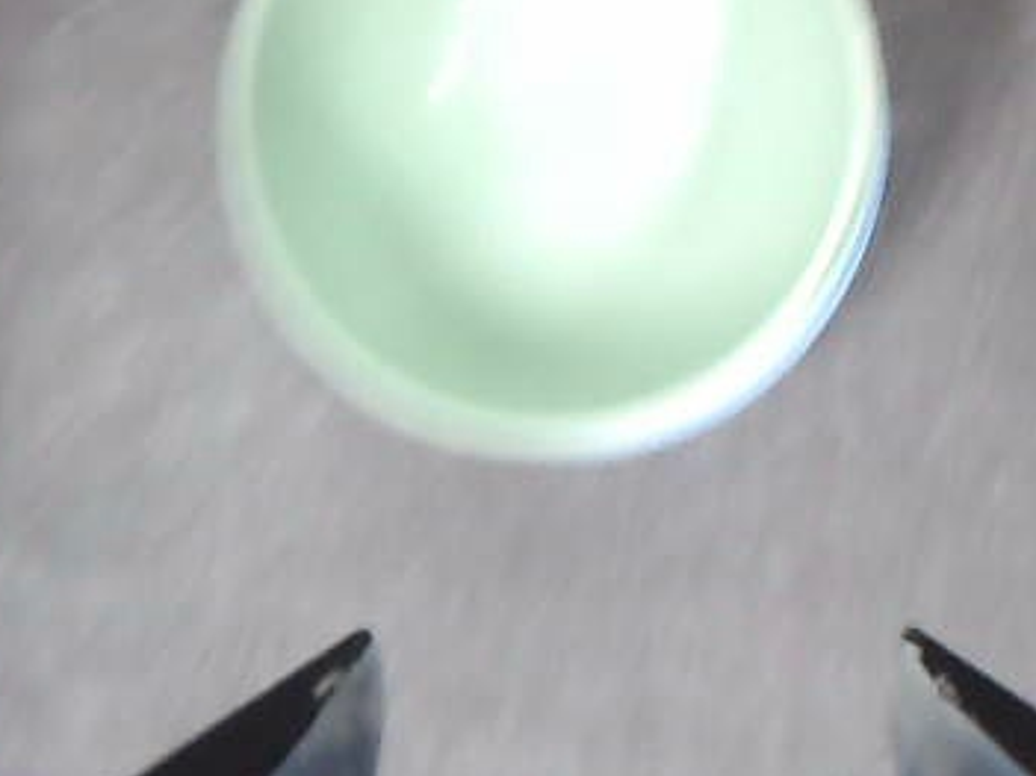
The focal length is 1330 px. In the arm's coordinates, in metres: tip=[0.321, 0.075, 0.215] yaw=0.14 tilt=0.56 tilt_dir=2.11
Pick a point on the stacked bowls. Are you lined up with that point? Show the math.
Stacked bowls: pixel (562, 107)
Where the gripper would land: (825, 626)
Offset right in the picture ~ -0.063 m
Offset up in the picture ~ 0.128 m
Picture right, in the arm's axes = (cos(yaw), sin(yaw)) = (cos(0.14), sin(0.14)) = (0.990, 0.140)
Picture up, in the arm's axes = (-sin(yaw), cos(yaw)) = (-0.140, 0.990)
Move = offset right * picture right + offset up * picture up = -0.063 * (0.990, 0.140) + 0.128 * (-0.140, 0.990) = (-0.080, 0.118) m
New position = tip + move = (0.321, 0.075) + (-0.080, 0.118) = (0.241, 0.193) m
Distance to move = sqrt((-0.080)**2 + 0.118**2) = 0.143 m
Lined up (within 0.02 m)? 0.143 >= 0.02, so no
